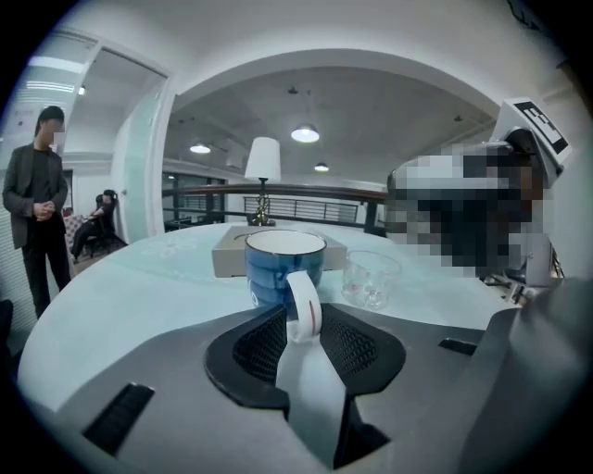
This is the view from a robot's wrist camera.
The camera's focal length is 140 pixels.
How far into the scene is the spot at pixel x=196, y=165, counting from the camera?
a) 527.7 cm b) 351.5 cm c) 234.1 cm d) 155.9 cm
b) 351.5 cm
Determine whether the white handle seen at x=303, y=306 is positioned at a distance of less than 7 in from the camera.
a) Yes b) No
a) Yes
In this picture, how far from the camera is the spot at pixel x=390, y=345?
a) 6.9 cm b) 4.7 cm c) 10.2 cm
b) 4.7 cm
